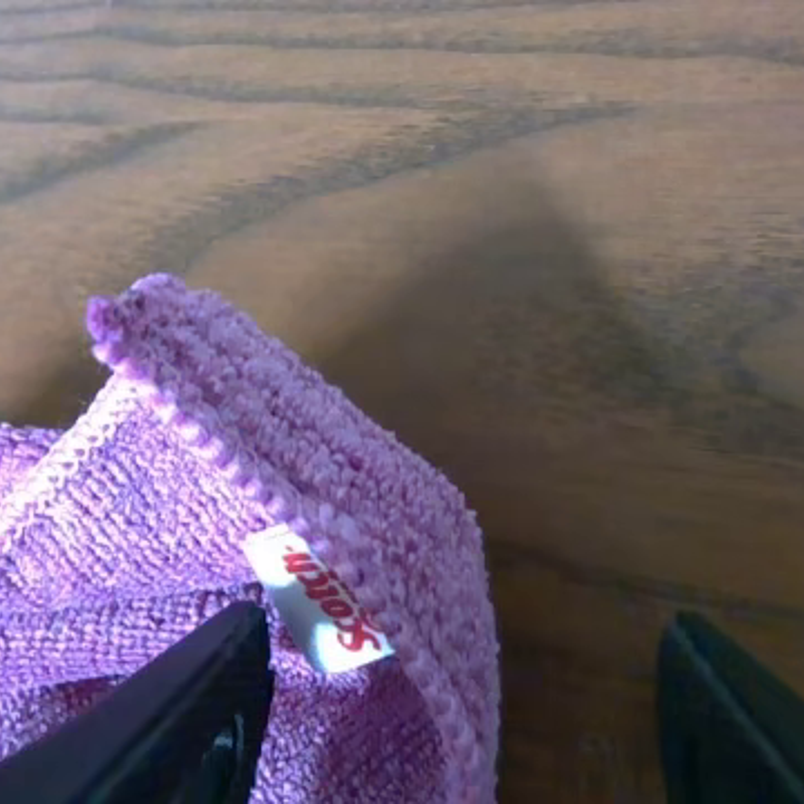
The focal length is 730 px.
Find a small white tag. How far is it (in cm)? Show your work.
Position in the image: (340, 639)
Opposite edges: (255, 534), (360, 664)
Size in the image = √((360 − 255)² + (664 − 534)²) = 167 px
Real size ≈ 2.1 cm
Depth = focal length × real size ÷ size in the image = 730 × 2.1 ÷ 167 = 9.2 cm
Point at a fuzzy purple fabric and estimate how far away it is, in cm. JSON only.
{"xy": [36, 543], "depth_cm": 9.8}
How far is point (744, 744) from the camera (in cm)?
6.8
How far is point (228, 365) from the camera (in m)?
0.074
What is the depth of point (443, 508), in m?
0.086
